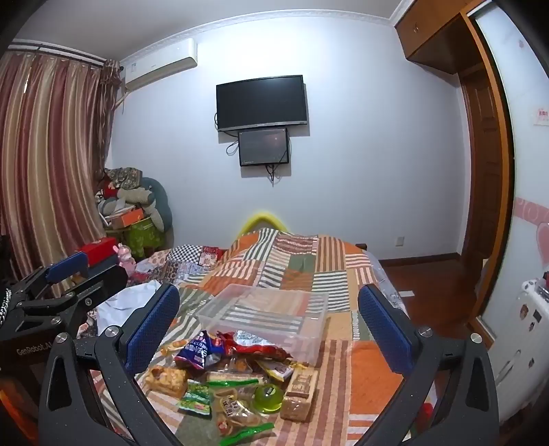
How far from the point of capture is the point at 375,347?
340 millimetres

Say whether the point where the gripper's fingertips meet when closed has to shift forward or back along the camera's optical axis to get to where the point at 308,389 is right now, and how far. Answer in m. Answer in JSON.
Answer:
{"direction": "forward", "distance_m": 0.093}

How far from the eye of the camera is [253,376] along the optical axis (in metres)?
0.271

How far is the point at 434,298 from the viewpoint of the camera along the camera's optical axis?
47.84 inches

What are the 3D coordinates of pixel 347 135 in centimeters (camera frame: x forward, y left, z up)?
(152.2, -64.3, 74.7)

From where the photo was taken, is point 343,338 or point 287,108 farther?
point 287,108

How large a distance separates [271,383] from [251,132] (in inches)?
63.69

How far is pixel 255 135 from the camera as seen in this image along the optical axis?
154.2 cm

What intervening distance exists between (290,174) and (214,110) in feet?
2.829

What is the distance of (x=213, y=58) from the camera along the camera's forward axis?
56.30 inches

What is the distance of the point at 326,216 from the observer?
1739 millimetres

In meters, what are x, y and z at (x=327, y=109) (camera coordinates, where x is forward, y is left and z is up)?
(1.481, -0.481, 0.954)

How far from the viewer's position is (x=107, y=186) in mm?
1665

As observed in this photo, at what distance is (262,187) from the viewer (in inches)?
68.32

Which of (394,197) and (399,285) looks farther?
(394,197)

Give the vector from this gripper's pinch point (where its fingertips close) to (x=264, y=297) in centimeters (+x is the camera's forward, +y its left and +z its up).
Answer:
(40.5, 1.3, -14.6)

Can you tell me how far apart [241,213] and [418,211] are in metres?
1.639

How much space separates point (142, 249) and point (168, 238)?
17.07 inches

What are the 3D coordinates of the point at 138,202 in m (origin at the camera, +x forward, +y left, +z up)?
(1.633, 1.163, 0.226)

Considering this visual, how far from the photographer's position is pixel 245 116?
1.509m

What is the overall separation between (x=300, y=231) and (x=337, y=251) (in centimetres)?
93.7

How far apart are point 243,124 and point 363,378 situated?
1.696 m

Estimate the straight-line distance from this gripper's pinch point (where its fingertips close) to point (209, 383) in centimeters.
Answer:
25.5

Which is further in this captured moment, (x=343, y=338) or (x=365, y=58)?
(x=365, y=58)

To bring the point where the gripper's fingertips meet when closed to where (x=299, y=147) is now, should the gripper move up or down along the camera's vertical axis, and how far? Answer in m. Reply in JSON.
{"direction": "up", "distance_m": 0.678}
